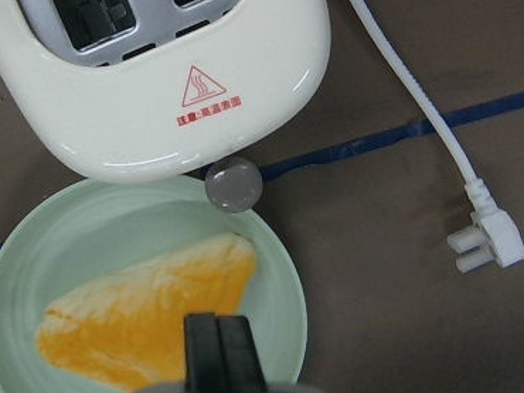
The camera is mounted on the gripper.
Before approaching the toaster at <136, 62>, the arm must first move 0.9 inches left and 2.7 inches up.
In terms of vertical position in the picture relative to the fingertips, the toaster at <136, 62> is further up.
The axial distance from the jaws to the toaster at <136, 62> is 3.7 inches.
